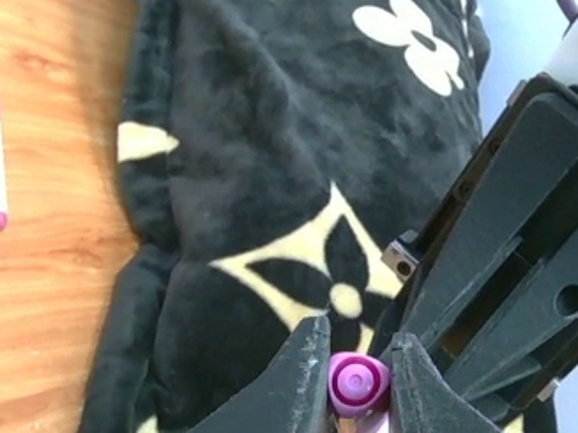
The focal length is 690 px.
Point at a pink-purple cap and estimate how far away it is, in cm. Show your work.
Location: (357, 377)
Endpoints: (359, 356), (359, 416)
Size in the image = 416 - 356 = 60 px
Real size ≈ 1.1 cm
Depth = focal length × real size / size in the image = 690 × 1.1 / 60 = 12.7 cm
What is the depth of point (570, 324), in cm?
21.2
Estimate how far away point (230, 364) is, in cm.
42.4
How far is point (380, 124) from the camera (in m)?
0.51
